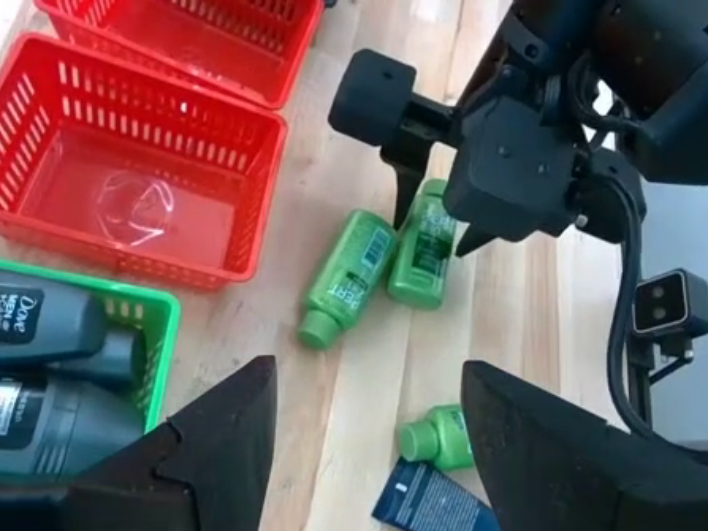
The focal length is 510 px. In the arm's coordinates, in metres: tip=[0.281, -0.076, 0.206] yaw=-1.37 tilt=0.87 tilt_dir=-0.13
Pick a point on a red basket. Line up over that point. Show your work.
Red basket: pixel (110, 165)
Going straight down, the gripper lands at: (214, 478)
Offset right in the picture ≈ -0.084 m
Offset up in the picture ≈ 0.182 m
Picture right, in the arm's axes = (cos(yaw), sin(yaw)) = (cos(-1.37), sin(-1.37)) = (0.199, -0.980)
Picture up, in the arm's axes = (-sin(yaw), cos(yaw)) = (0.980, 0.199)
Move = offset right × picture right + offset up × picture up = -0.084 × (0.199, -0.980) + 0.182 × (0.980, 0.199) = (0.162, 0.119) m
Goal = tip + move = (0.281, -0.076) + (0.162, 0.119) = (0.443, 0.043) m
Distance to move = √(0.162² + 0.119²) = 0.201 m
Lined up already (within 0.02 m)? 0.201 ≥ 0.02, so no
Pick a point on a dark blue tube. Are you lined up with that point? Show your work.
Dark blue tube: pixel (426, 506)
Going straight down, the gripper lands at: (214, 478)
Offset right in the picture ≈ 0.122 m
Offset up in the picture ≈ -0.013 m
Picture right, in the arm's axes = (cos(yaw), sin(yaw)) = (cos(-1.37), sin(-1.37)) = (0.199, -0.980)
Picture up, in the arm's axes = (-sin(yaw), cos(yaw)) = (0.980, 0.199)
Move = offset right × picture right + offset up × picture up = 0.122 × (0.199, -0.980) + (-0.013) × (0.980, 0.199) = (0.012, -0.122) m
Goal = tip + move = (0.281, -0.076) + (0.012, -0.122) = (0.293, -0.198) m
Distance to move = √(0.012² + (-0.122)²) = 0.123 m
Lined up (within 0.02 m)? 0.123 ≥ 0.02, so no
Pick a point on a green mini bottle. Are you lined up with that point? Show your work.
Green mini bottle: pixel (434, 441)
Going straight down, the gripper lands at: (214, 478)
Offset right in the picture ≈ 0.123 m
Offset up in the picture ≈ 0.023 m
Picture right, in the arm's axes = (cos(yaw), sin(yaw)) = (cos(-1.37), sin(-1.37)) = (0.199, -0.980)
Picture up, in the arm's axes = (-sin(yaw), cos(yaw)) = (0.980, 0.199)
Move = offset right × picture right + offset up × picture up = 0.123 × (0.199, -0.980) + 0.023 × (0.980, 0.199) = (0.047, -0.116) m
Goal = tip + move = (0.281, -0.076) + (0.047, -0.116) = (0.328, -0.192) m
Distance to move = √(0.047² + (-0.116)²) = 0.125 m
Lined up (within 0.02 m)? 0.125 ≥ 0.02, so no
